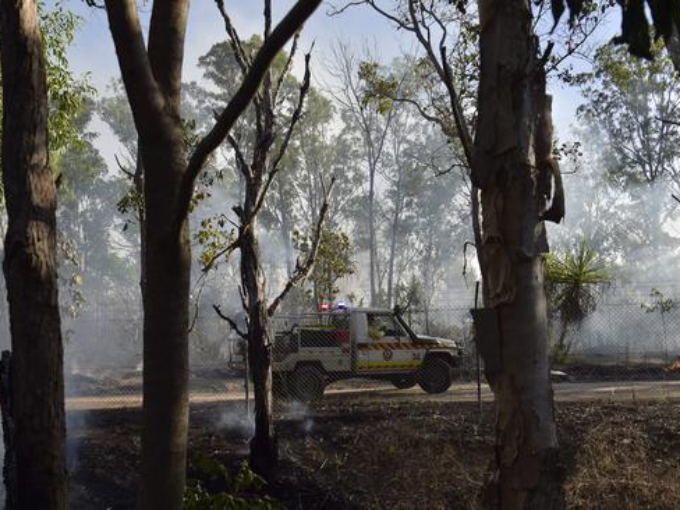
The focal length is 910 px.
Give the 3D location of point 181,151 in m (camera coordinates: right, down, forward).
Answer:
(-0.49, -0.32, 2.82)

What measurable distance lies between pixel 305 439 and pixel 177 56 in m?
10.1

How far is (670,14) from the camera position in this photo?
2.32 metres

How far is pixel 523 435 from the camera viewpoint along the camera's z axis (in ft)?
11.9

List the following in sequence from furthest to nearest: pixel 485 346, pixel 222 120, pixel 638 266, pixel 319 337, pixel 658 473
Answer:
pixel 638 266 > pixel 319 337 > pixel 658 473 > pixel 485 346 > pixel 222 120

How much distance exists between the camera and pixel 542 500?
3599mm

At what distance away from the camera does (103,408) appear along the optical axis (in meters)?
16.2

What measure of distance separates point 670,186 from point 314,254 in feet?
117

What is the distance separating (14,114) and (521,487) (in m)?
2.79

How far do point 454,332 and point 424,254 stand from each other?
27164 mm

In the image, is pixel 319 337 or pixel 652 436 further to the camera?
pixel 319 337

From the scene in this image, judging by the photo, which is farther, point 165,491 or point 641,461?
point 641,461

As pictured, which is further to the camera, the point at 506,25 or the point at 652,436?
the point at 652,436

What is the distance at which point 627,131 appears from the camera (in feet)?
127

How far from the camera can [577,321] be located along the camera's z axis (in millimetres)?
20203

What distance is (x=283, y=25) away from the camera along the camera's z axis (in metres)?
2.52

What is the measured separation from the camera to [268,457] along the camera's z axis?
10.2 meters

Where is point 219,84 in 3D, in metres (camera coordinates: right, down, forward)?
(-5.36, -7.59, 40.21)

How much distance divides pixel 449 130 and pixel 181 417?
12.5 metres

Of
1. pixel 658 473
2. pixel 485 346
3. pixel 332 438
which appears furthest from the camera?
pixel 332 438

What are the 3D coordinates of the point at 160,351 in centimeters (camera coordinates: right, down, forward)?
(-54, 29, 271)

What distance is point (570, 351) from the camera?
2636 centimetres

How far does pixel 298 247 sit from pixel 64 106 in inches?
531
